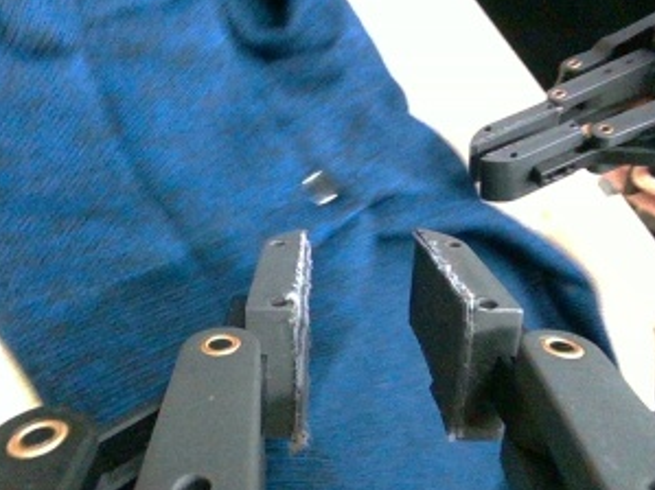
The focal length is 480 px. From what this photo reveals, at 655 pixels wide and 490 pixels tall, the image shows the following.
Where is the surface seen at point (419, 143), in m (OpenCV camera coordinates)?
(0.043, -0.048, 0.222)

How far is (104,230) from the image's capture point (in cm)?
10.3

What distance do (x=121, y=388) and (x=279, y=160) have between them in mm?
100

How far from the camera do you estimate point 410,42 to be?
28.6 centimetres

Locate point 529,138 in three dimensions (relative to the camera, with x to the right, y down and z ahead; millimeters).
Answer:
(83, -44, 197)

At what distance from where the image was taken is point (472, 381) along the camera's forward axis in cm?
7.3

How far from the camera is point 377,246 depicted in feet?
0.597

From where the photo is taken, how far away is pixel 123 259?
0.102m

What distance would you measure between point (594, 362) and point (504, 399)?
0.014 metres

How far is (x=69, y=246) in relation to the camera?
0.098 m

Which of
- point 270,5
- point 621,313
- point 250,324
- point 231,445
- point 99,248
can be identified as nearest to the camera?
point 231,445

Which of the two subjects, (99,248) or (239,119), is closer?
(99,248)

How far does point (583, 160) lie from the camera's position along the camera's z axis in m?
0.189

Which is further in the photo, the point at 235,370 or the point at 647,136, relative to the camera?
the point at 647,136

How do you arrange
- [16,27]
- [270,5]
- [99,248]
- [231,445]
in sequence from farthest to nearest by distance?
[270,5] → [16,27] → [99,248] → [231,445]

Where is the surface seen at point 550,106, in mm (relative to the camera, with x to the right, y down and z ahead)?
(96, -60, 204)

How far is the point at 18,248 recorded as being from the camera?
9.3 centimetres

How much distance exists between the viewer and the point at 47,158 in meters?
0.102

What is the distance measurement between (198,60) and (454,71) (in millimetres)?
196

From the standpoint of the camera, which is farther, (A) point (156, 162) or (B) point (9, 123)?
(A) point (156, 162)

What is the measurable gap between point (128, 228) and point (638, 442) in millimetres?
99

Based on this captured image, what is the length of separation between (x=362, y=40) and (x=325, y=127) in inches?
2.37

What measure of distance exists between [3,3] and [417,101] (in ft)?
0.627
